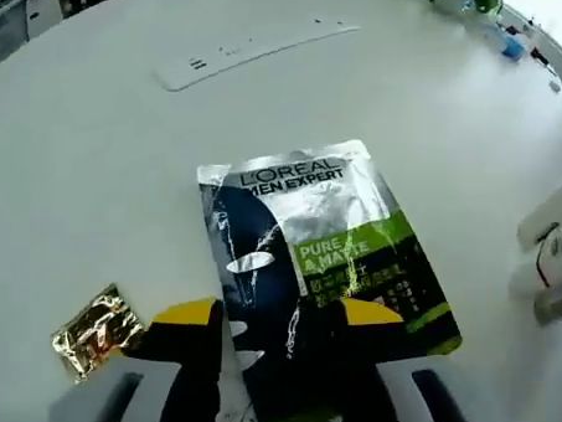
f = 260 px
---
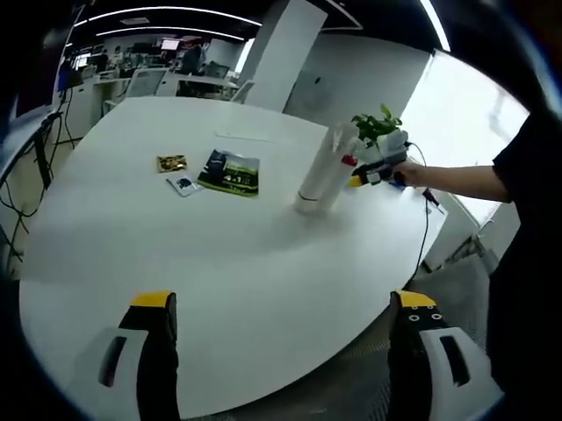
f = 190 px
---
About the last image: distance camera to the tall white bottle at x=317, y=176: 0.308 metres
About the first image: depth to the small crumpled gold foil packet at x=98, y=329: 0.110 metres
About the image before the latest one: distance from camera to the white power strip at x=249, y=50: 0.245 metres
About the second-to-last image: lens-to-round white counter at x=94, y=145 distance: 0.170 metres
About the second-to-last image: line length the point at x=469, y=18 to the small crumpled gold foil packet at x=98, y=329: 1.158 metres
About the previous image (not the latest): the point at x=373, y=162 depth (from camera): 0.179 metres
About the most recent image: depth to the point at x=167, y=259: 0.186 metres
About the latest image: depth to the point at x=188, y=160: 0.349 metres
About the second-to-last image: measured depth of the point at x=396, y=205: 0.159 metres
